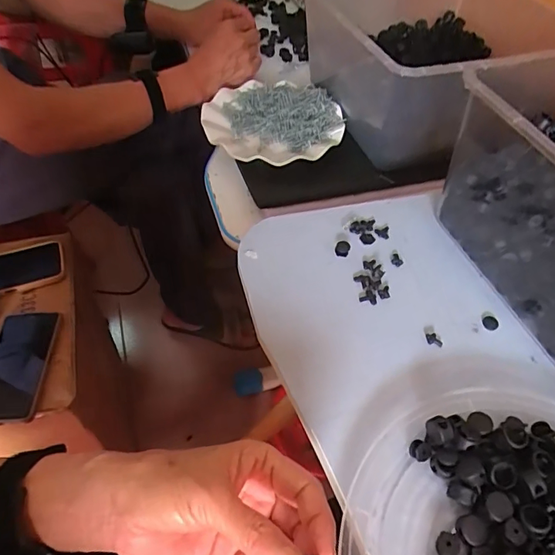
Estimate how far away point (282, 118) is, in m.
0.610
